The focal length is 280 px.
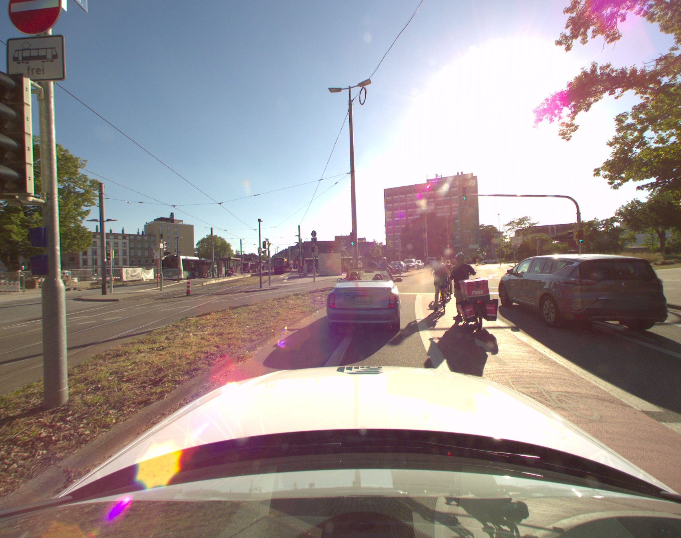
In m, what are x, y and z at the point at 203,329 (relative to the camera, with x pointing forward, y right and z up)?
(6.43, -3.04, -1.32)

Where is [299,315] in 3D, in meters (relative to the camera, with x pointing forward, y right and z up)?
(7.72, -1.11, -1.25)

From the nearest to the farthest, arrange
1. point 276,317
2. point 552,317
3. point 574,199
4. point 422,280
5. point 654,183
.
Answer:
point 552,317 < point 276,317 < point 654,183 < point 574,199 < point 422,280

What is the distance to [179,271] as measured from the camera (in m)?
34.9

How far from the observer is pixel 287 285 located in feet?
70.9

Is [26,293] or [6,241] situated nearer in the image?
[26,293]

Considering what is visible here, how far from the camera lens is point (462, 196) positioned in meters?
16.2

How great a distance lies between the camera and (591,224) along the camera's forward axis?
73.3 meters

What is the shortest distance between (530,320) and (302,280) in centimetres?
2161

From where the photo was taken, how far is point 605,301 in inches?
202

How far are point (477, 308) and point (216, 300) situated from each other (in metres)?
12.0

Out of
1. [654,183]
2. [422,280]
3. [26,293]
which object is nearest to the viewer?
[654,183]

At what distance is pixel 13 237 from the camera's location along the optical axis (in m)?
33.4

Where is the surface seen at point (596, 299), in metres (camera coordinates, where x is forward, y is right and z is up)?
(5.20, 5.04, -0.58)

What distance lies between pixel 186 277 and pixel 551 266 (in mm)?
38847

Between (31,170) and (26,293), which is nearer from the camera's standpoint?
(31,170)

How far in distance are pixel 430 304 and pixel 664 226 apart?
14263 mm

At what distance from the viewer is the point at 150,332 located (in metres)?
7.14

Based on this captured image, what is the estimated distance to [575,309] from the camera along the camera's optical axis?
17.4 feet

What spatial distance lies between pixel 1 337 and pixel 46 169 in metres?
7.88

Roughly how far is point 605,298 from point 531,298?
5.81 feet

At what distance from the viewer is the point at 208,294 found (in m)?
17.6

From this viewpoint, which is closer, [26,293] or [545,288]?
[545,288]
